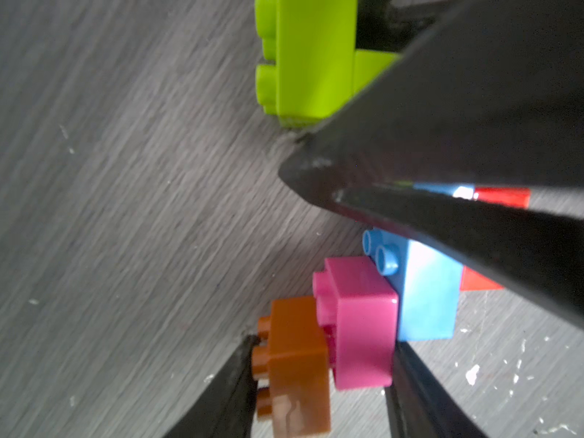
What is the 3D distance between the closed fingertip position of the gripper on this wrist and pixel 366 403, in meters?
0.049

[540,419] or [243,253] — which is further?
[540,419]

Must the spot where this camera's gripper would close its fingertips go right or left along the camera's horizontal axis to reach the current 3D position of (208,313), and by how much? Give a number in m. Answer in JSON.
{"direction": "left", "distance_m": 0.043}

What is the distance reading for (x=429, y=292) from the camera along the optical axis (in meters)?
0.074

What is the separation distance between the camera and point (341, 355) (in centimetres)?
7.7

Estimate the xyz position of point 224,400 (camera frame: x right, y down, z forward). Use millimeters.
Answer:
(-18, 45, 69)

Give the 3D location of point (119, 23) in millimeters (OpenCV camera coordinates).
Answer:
(-54, -58, 82)

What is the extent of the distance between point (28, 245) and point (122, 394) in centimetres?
6.4

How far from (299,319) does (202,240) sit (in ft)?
0.150

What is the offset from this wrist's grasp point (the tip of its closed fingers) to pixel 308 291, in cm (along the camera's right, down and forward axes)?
(-0.3, -1.9, 0.8)

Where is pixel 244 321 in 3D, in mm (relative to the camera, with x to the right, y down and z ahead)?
(-19, 40, 105)

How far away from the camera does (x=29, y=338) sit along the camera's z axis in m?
0.102

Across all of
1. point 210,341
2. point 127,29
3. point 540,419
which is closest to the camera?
point 127,29

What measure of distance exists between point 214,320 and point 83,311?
0.153 ft

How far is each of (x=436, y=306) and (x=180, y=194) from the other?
0.095 m

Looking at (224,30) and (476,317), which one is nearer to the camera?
(224,30)

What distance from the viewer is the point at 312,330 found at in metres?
0.085

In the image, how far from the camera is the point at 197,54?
8.4cm

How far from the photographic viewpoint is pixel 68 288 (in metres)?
0.099

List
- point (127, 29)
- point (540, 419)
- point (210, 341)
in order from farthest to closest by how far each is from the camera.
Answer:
point (540, 419), point (210, 341), point (127, 29)

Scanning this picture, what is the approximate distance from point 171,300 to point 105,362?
1.39 inches

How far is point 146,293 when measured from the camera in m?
0.101

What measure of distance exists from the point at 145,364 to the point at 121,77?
3.96 inches

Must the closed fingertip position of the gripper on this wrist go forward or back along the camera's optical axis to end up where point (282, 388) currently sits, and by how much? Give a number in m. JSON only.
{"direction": "back", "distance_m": 0.020}

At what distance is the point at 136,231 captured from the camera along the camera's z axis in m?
0.096

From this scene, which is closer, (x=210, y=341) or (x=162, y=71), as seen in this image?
(x=162, y=71)

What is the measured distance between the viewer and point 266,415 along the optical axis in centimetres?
7.9
